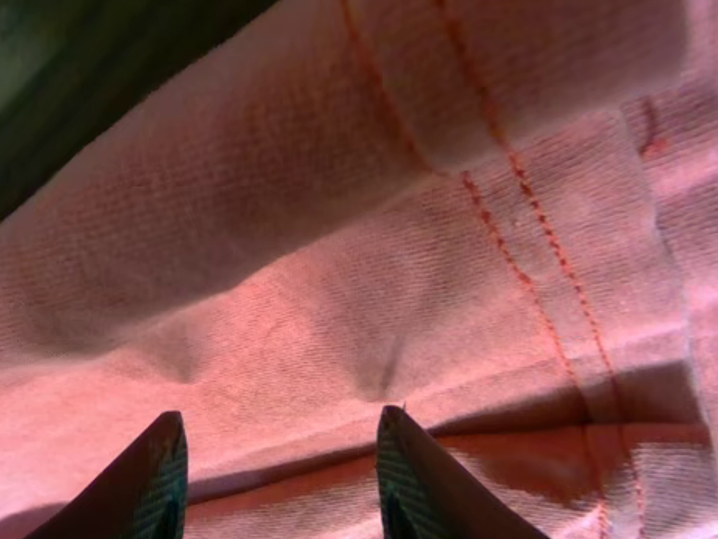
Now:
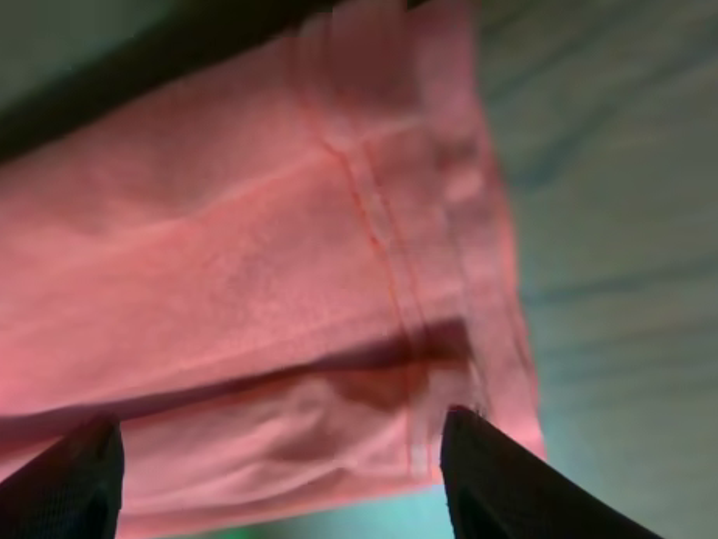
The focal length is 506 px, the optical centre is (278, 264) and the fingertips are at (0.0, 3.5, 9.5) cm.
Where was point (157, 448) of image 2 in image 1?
out of view
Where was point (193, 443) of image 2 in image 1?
[294, 533]
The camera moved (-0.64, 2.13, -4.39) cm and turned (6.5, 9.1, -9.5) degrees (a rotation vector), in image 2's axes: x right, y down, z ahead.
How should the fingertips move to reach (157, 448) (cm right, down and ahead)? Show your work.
Same point in image 1: out of view, so can't triangulate
Depth by eye ≈ 16.3 cm
Right of the camera = (x - centre x) * depth / focal length = (157 - 278) * 16.3 / 506 = -3.9 cm
Down from the camera = (y - centre y) * depth / focal length = (448 - 264) * 16.3 / 506 = 5.9 cm
From the fingertips = (right, down, depth) - fingertips = (-3.9, 5.9, 16.3) - (0.0, 3.5, 9.5) = (-3.9, 2.4, 6.8) cm
Would the fingertips close on that exact spot? no
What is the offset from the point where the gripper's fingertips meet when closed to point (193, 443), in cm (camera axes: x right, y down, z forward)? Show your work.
Same point in image 1: (294, 533)
Lens distortion: small
With the camera's turn undone = (294, 533) rotated by (-6.5, -9.1, 9.5) degrees = (158, 608)
Shift in y = 608 - 443 = 165 px
Pixels from centre = 608 - 264 = 344 px
Depth = (focal length * move down - pixels from centre * move ahead) / shift = (506 * 2.13 - 344 * (-4.39)) / 165 = (1077.78 - (-1510.16)) / 165 = 2587.94 / 165 = 15.7 cm
Right of the camera = (x - centre x) * depth / focal length = (193 - 278) * 15.7 / 506 = -2.6 cm
Down from the camera = (y - centre y) * depth / focal length = (443 - 264) * 15.7 / 506 = 5.6 cm
From the fingertips = (right, down, depth) - fingertips = (-2.6, 5.6, 15.7) - (0.0, 3.5, 9.5) = (-2.6, 2.1, 6.2) cm
Would the fingertips close on that exact spot? no
